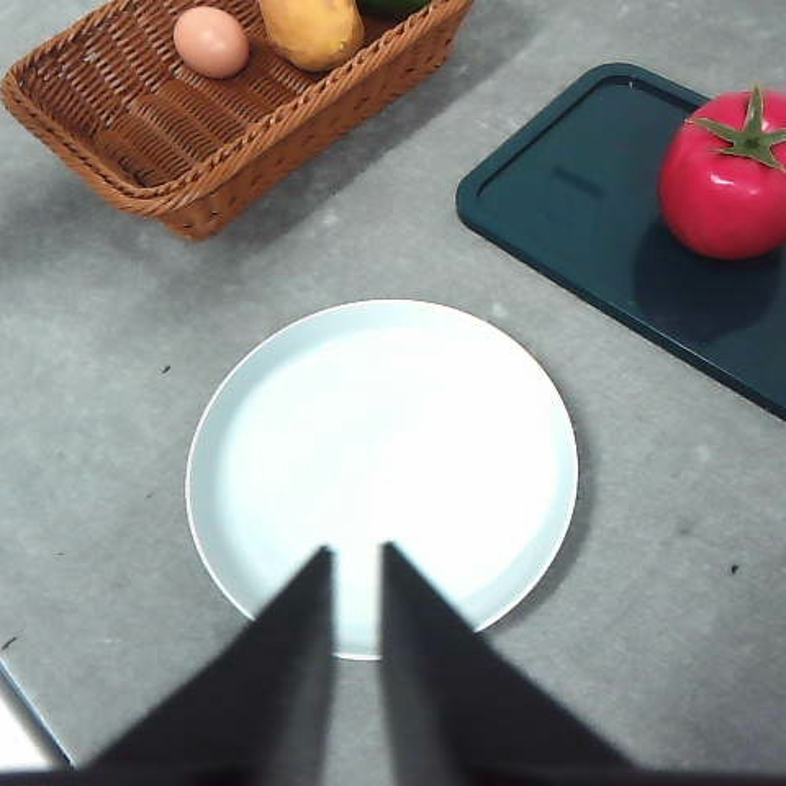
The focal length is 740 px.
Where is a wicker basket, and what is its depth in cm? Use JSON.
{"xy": [174, 146], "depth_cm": 50.5}
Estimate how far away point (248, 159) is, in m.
0.410
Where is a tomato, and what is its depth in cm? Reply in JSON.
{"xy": [745, 171], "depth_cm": 34.4}
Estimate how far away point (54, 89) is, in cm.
49.8
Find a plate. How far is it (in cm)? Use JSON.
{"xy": [382, 421], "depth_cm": 37.7}
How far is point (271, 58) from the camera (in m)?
0.532
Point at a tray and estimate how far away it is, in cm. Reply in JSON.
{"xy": [772, 323], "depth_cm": 37.0}
